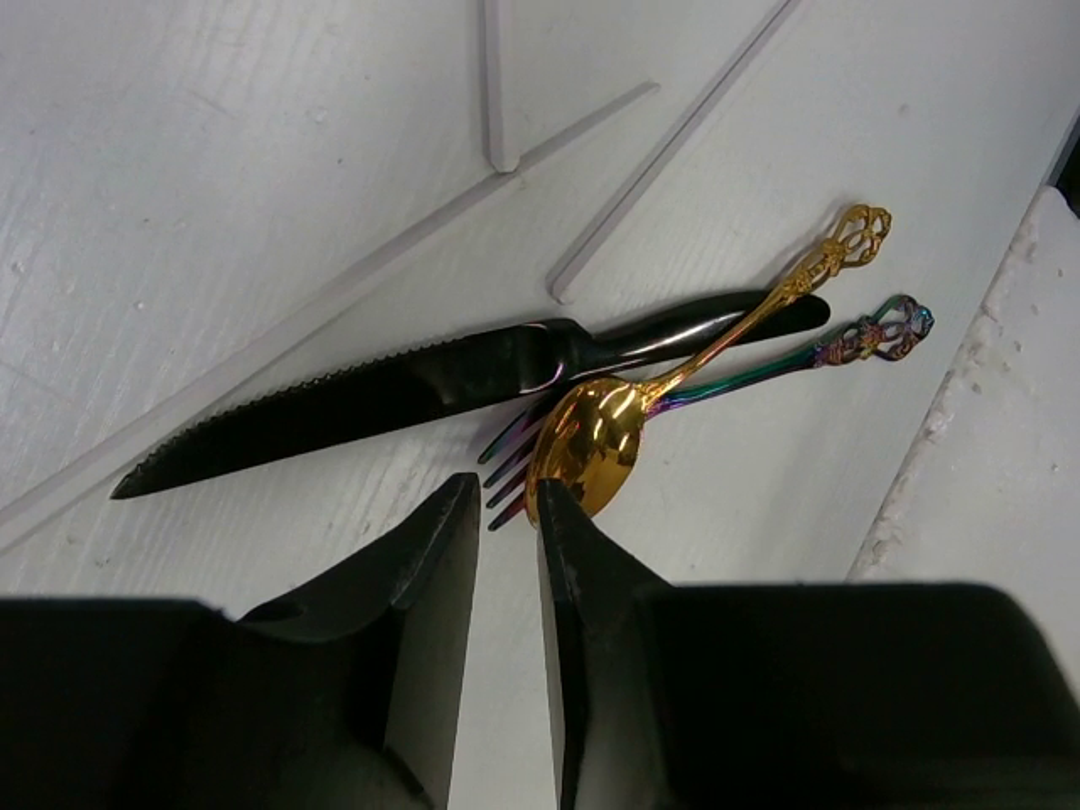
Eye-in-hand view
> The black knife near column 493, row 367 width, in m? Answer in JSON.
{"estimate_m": 0.018}
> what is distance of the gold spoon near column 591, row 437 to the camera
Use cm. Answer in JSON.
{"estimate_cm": 18.2}
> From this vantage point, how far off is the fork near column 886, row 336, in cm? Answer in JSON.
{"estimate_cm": 25.1}
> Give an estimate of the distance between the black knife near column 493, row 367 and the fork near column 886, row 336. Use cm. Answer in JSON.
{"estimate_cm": 16.5}
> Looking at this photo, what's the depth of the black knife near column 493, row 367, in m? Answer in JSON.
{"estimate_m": 0.174}
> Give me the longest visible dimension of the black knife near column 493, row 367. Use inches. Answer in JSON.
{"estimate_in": 7.0}
